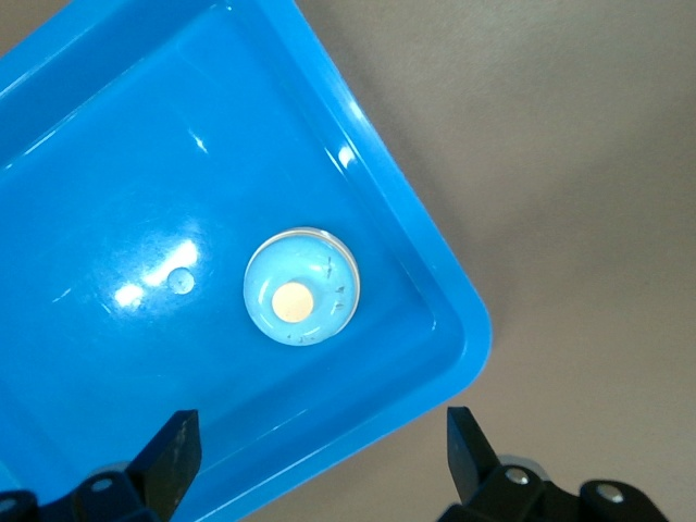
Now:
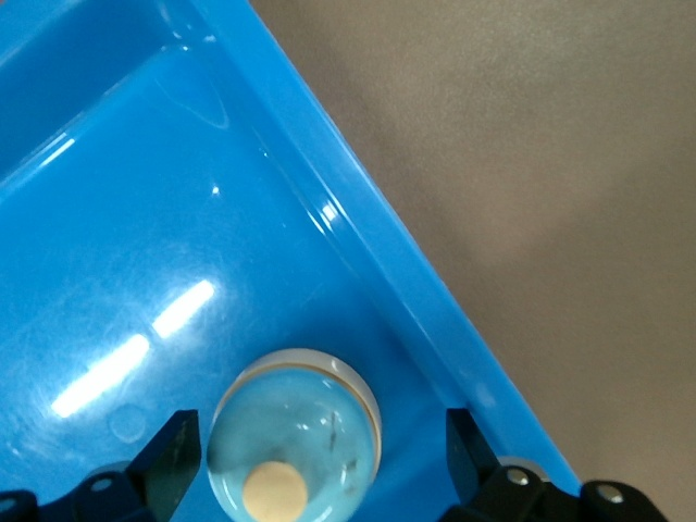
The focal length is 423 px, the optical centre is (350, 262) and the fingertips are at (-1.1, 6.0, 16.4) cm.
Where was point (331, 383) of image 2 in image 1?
[327, 243]
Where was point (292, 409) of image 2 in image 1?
[303, 254]
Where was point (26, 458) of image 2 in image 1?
[107, 306]
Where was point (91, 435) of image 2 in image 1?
[154, 289]
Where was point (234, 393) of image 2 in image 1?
[264, 247]
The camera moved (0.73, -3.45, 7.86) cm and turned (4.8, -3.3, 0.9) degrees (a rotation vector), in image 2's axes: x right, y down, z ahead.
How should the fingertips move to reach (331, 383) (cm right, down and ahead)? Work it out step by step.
In image 1: (327, 243)
Lens distortion: small
Corrected for the turn = (327, 243) rotated by (-4.8, 3.3, -0.9) degrees = (351, 279)
Shift in y = 279 - 383 = -104 px
Pixels from centre = 279 - 262 = 17 px
Depth = (focal length * move down - pixels from centre * move ahead) / shift = (423 * (-3.45) - 17 * 7.86) / (-104) = (-1459.35 - 133.62) / (-104) = -1592.97 / (-104) = 15.3 cm
Right of the camera = (x - centre x) * depth / focal length = (331 - 350) * 15.3 / 423 = -0.7 cm
Down from the camera = (y - centre y) * depth / focal length = (383 - 262) * 15.3 / 423 = 4.4 cm
Offset = (right, down, depth) - fingertips = (-0.7, 4.4, 15.3) - (-1.1, 6.0, 16.4) = (0.4, -1.6, -1.1) cm
Would closing now pinch that exact spot? maybe
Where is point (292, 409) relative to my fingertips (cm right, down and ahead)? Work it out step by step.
In image 1: (303, 254)
Lens distortion: small
Corrected for the turn = (303, 254) rotated by (-4.8, 3.3, -0.9) degrees = (328, 290)
Shift in y = 290 - 409 = -119 px
Pixels from centre = 290 - 262 = 28 px
Depth = (focal length * move down - pixels from centre * move ahead) / shift = (423 * (-3.45) - 28 * 7.86) / (-119) = (-1459.35 - 220.08) / (-119) = -1679.43 / (-119) = 14.1 cm
Right of the camera = (x - centre x) * depth / focal length = (292 - 350) * 14.1 / 423 = -1.9 cm
Down from the camera = (y - centre y) * depth / focal length = (409 - 262) * 14.1 / 423 = 4.9 cm
Offset = (right, down, depth) - fingertips = (-1.9, 4.9, 14.1) - (-1.1, 6.0, 16.4) = (-0.8, -1.1, -2.3) cm
Would closing now pinch that exact spot? maybe
